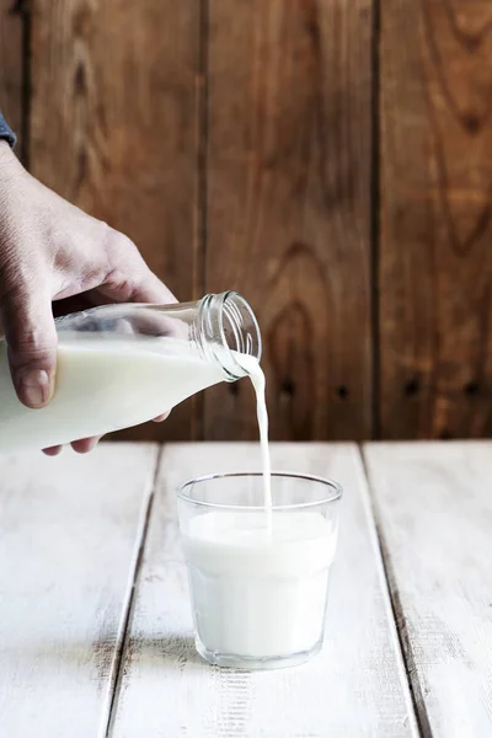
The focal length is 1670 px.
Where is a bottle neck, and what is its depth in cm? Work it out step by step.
Pixel: (228, 332)
Edges: (217, 294), (239, 378)
Apparent size = sqrt((239 - 217)^2 + (378 - 294)^2) = 87 px
Actual size: about 4.2 cm
Depth = focal length * actual size / apparent size = 1670 * 4.2 / 87 = 80.6 cm
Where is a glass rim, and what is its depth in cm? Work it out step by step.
Pixel: (260, 474)
Edges: (176, 491), (342, 490)
Apparent size = sqrt((342 - 176)^2 + (491 - 490)^2) = 166 px
Actual size: about 8.0 cm
Depth = focal length * actual size / apparent size = 1670 * 8.0 / 166 = 80.5 cm
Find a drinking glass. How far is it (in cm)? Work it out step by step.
Pixel: (258, 566)
Edges: (258, 472), (258, 667)
Apparent size = 667 - 472 = 195 px
Actual size: about 9.1 cm
Depth = focal length * actual size / apparent size = 1670 * 9.1 / 195 = 77.9 cm
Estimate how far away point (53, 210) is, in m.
0.896
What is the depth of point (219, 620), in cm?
78.0
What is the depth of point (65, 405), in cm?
83.9
